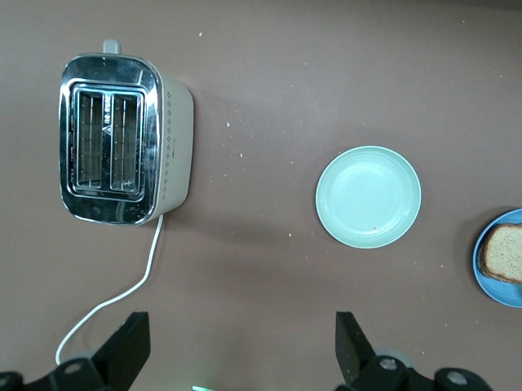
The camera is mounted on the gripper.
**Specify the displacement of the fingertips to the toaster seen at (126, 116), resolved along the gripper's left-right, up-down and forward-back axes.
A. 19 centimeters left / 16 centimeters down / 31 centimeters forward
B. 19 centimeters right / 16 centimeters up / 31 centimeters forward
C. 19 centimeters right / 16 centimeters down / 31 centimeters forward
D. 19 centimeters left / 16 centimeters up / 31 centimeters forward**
D.

